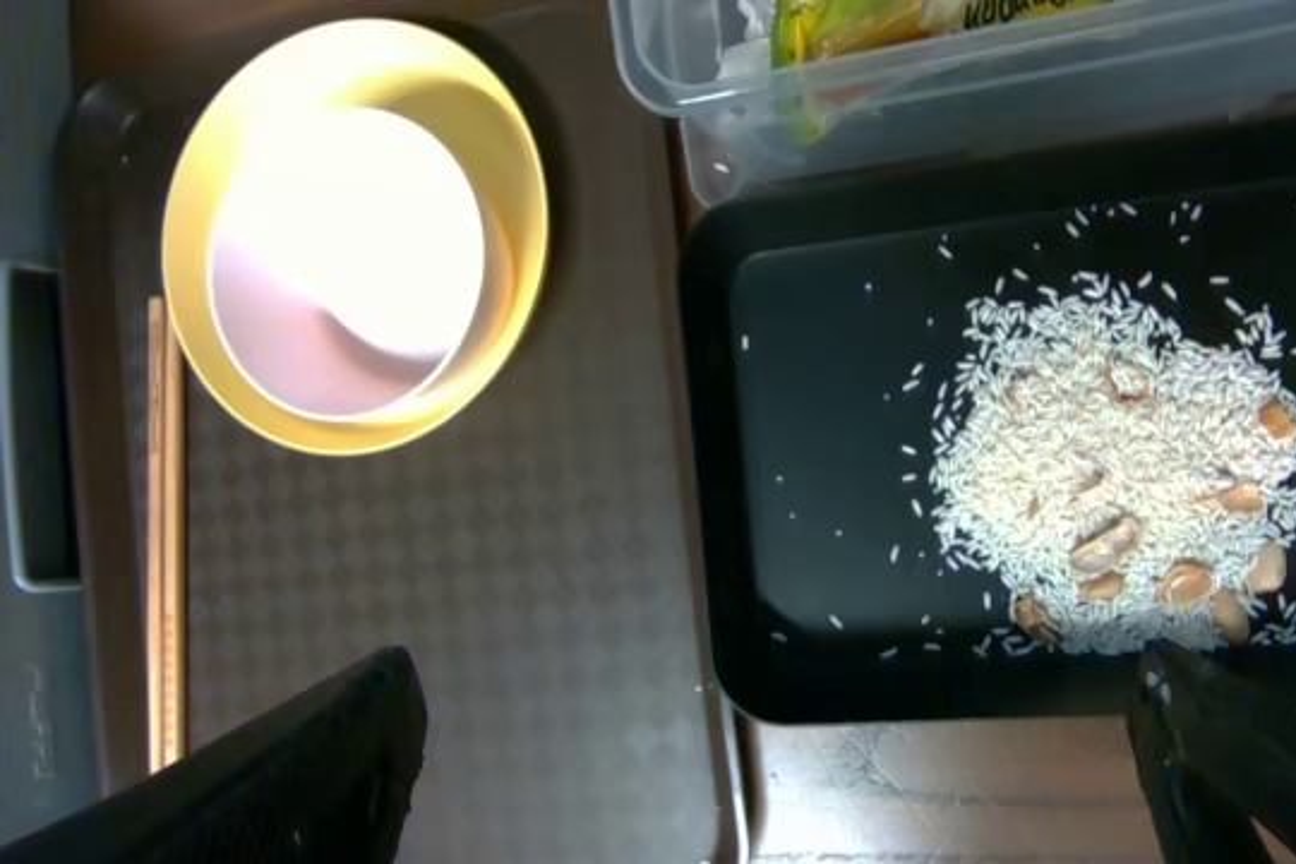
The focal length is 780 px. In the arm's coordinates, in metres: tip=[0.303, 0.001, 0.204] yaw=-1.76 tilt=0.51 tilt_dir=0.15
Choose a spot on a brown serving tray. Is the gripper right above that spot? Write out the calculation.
Brown serving tray: pixel (483, 548)
Going straight down, the gripper lands at: (864, 548)
Gap right in the picture ≈ -0.161 m
Gap up in the picture ≈ -0.003 m
Picture right, in the arm's axes = (cos(yaw), sin(yaw)) = (cos(-1.76), sin(-1.76)) = (-0.188, -0.982)
Picture up, in the arm's axes = (-sin(yaw), cos(yaw)) = (0.982, -0.188)
Move = gap right · picture right + gap up · picture up = -0.161 · (-0.188, -0.982) + (-0.003) · (0.982, -0.188) = (0.027, 0.159) m
Target = tip + move = (0.303, 0.001) + (0.027, 0.159) = (0.330, 0.160) m
Length of the move = √(0.027² + 0.159²) = 0.161 m
Lined up (within 0.02 m)? 0.161 ≥ 0.02, so no
